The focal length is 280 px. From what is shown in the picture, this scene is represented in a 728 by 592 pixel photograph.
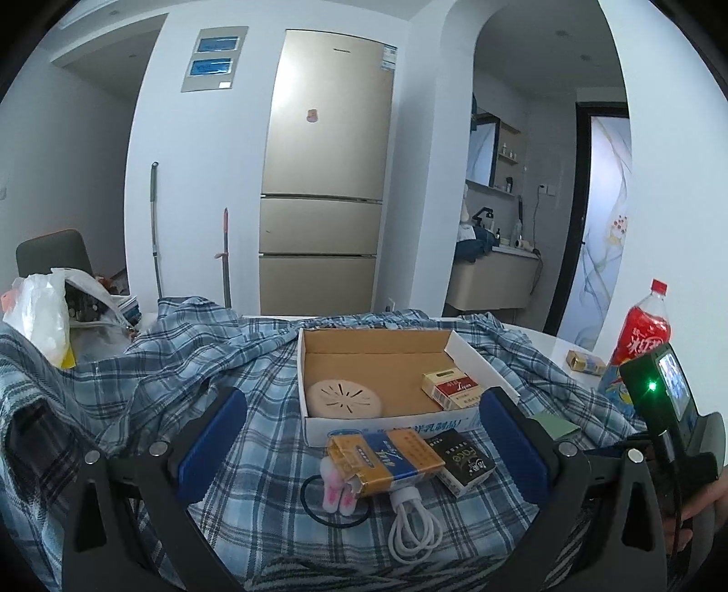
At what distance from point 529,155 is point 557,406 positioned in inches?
92.06

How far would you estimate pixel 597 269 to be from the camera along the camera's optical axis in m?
1.419

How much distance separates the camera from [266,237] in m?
1.072

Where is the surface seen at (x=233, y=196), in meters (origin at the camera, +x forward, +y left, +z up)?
(1.374, 0.742, 0.627)

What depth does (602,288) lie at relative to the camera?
1.395 m

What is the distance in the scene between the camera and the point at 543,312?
1.886 metres

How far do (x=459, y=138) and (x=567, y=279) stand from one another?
1.284 metres

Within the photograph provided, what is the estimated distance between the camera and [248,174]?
1.353 meters

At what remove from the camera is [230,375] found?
315 mm

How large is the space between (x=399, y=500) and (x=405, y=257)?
1432mm

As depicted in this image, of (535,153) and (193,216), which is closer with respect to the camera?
(193,216)

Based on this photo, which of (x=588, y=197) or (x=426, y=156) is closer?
(x=426, y=156)

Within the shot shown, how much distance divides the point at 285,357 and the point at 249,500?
22.9 cm

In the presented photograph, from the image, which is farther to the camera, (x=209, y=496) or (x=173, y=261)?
(x=173, y=261)

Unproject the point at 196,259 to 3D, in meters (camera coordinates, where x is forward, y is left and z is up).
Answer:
(1.428, 0.991, 0.281)

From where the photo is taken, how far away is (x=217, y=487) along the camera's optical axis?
16.7 centimetres

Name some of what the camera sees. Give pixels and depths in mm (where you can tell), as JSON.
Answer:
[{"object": "black pack", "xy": [462, 458], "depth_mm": 213}, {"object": "white plastic bag", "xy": [41, 314]}, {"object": "pink-white hair tie", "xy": [337, 492]}, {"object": "red iced-tea bottle", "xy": [642, 337]}, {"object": "open cardboard box", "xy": [314, 346], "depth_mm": 392}, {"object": "yellow-blue pack", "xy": [387, 460], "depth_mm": 189}]

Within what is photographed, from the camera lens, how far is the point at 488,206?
1.904m
